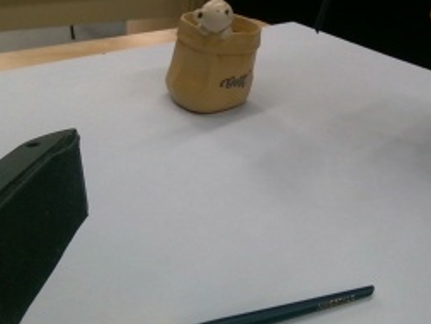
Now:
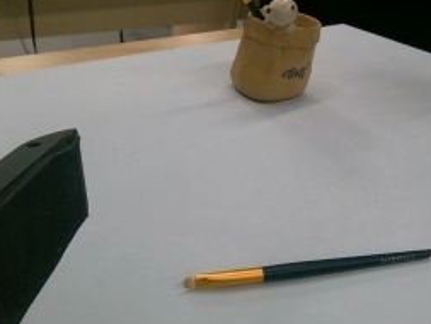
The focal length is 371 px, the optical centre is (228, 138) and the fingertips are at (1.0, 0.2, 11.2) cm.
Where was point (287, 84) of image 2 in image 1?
[225, 94]
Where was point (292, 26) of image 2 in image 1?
[228, 31]
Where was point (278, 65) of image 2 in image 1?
[215, 74]
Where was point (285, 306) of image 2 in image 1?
out of view
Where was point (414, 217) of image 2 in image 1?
[360, 243]
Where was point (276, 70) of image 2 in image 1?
[213, 80]
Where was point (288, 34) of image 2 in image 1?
[224, 41]
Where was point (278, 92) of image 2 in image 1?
[216, 103]
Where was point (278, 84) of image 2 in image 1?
[216, 94]
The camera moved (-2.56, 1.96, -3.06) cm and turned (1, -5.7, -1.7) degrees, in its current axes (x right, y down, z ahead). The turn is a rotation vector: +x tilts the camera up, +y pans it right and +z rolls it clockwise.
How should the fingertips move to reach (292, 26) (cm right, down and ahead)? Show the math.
Same point in image 1: (228, 31)
Lens distortion: small
Corrected for the turn = (228, 31) rotated by (-1, 5.7, 1.7) degrees = (268, 38)
Disparity in x = 268 − 292 = -24 px
Pixels from centre = 268 − 228 = 40 px
Depth = (focal length × move right − pixels from centre × move ahead) ÷ disparity = (371 × (-2.56) − 40 × (-3.06)) ÷ (-24) = (-949.76 − (-122.4)) ÷ (-24) = -827.36 ÷ (-24) = 34.5 cm
Right of the camera = (x − centre x) × depth ÷ focal length = (292 − 228) × 34.5 ÷ 371 = 6.0 cm
Down from the camera = (y − centre y) × depth ÷ focal length = (26 − 138) × 34.5 ÷ 371 = -10.4 cm
From the fingertips = (right, down, depth) − fingertips = (6.0, -10.4, 34.5) − (1.0, 0.2, 11.2) = (5.0, -10.6, 23.3) cm
If I closed now, would that point be between the fingertips? no
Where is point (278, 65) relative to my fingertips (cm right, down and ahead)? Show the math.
Same point in image 1: (215, 74)
Lens distortion: small
Corrected for the turn = (215, 74) rotated by (-1, 5.7, 1.7) degrees = (254, 81)
Disparity in x = 254 − 278 = -24 px
Pixels from centre = 254 − 228 = 26 px
Depth = (focal length × move right − pixels from centre × move ahead) ÷ disparity = (371 × (-2.56) − 26 × (-3.06)) ÷ (-24) = (-949.76 − (-79.56)) ÷ (-24) = -870.2 ÷ (-24) = 36.3 cm
Right of the camera = (x − centre x) × depth ÷ focal length = (278 − 228) × 36.3 ÷ 371 = 4.9 cm
Down from the camera = (y − centre y) × depth ÷ focal length = (65 − 138) × 36.3 ÷ 371 = -7.1 cm
From the fingertips = (right, down, depth) − fingertips = (4.9, -7.1, 36.3) − (1.0, 0.2, 11.2) = (3.9, -7.3, 25.1) cm
If I closed now, would that point be between the fingertips? no
